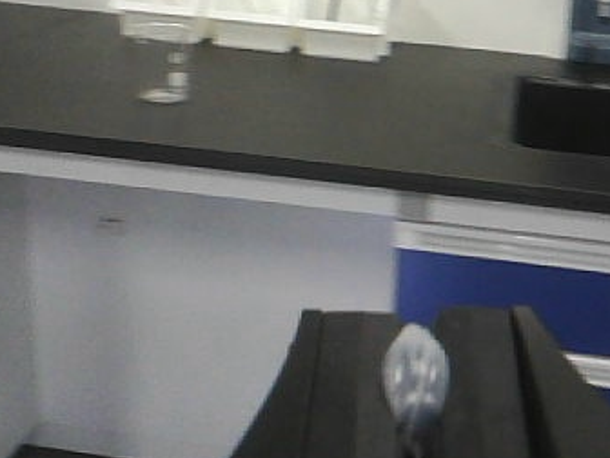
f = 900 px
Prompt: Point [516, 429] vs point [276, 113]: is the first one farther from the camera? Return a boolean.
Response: false

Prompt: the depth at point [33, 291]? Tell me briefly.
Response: I'd say 165 centimeters.

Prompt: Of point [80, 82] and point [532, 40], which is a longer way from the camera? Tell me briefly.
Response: Point [532, 40] is deeper.

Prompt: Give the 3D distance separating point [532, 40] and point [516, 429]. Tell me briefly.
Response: Somewhere around 164 centimeters.

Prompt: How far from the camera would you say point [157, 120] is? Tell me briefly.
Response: It's 116 centimeters away.

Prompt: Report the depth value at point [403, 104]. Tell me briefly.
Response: Roughly 127 centimeters.

